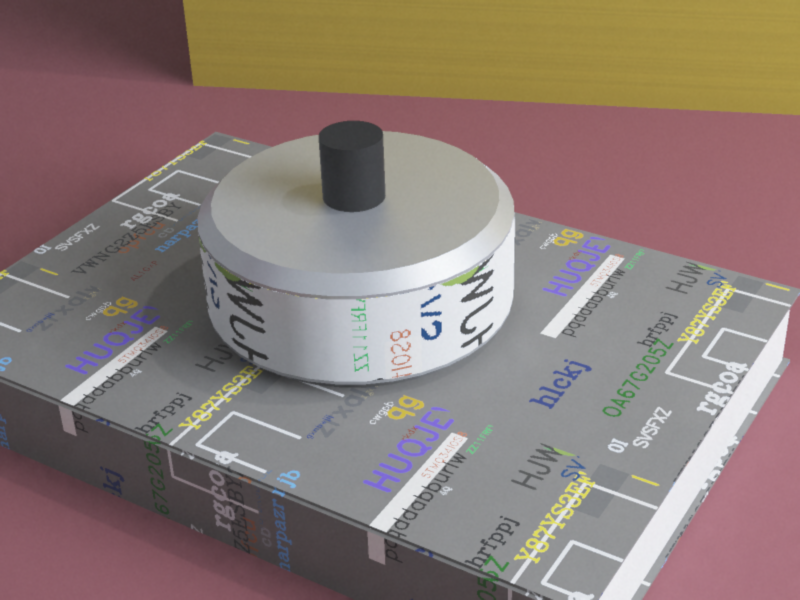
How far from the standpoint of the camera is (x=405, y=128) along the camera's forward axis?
21.06 inches

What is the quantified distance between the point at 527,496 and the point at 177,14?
38.8cm

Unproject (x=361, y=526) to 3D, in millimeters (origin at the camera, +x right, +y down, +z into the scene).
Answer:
(-9, 52, 315)

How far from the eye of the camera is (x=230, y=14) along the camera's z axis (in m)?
0.55

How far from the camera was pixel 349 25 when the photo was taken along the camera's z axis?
54.6 centimetres

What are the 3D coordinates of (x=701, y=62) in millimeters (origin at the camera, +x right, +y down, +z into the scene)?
(116, -91, 530)

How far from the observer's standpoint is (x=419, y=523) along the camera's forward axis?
314mm

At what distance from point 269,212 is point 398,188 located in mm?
36

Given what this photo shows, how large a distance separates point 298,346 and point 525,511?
7.3 centimetres

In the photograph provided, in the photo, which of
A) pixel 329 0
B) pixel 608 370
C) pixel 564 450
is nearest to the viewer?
pixel 564 450

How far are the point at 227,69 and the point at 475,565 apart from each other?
0.32 metres

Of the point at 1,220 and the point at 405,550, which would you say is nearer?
the point at 405,550

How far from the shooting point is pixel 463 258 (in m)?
0.34

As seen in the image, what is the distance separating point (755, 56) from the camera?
1.721 feet

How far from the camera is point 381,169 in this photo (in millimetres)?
360

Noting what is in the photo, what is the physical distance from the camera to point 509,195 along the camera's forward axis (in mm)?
373

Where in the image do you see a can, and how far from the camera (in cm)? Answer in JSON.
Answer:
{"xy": [358, 268], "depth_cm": 33.9}
